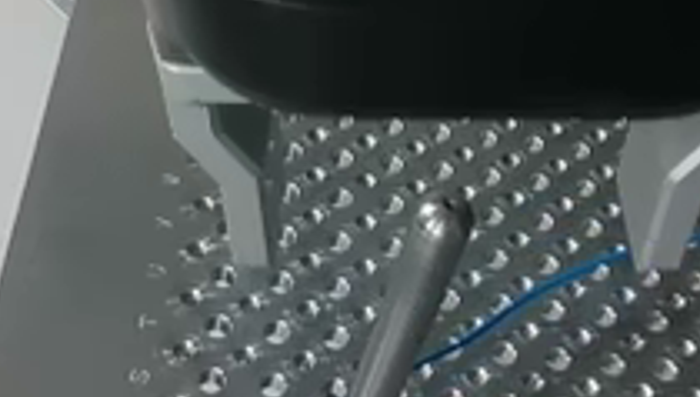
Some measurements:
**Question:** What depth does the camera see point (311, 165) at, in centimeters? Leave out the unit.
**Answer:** 39.2

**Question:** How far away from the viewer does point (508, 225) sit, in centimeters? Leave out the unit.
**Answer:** 39.0

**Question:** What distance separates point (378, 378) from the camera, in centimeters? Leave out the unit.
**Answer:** 23.0

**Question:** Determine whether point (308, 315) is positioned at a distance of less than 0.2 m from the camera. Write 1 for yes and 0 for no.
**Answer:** 0

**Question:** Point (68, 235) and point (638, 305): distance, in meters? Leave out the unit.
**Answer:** 0.209

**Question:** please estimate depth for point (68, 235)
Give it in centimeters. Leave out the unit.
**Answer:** 35.5

